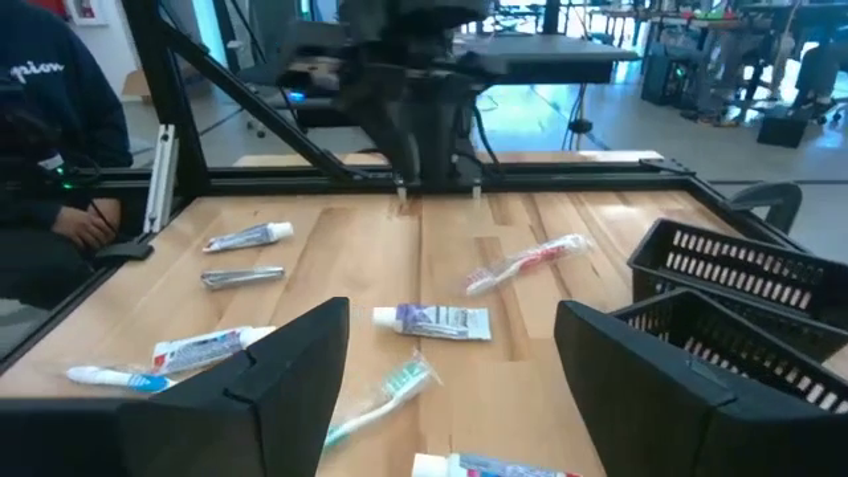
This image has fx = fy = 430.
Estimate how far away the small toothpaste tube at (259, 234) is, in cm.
49.1
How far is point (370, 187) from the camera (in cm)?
63.4
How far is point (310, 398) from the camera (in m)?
0.080
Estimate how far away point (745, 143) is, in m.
3.314
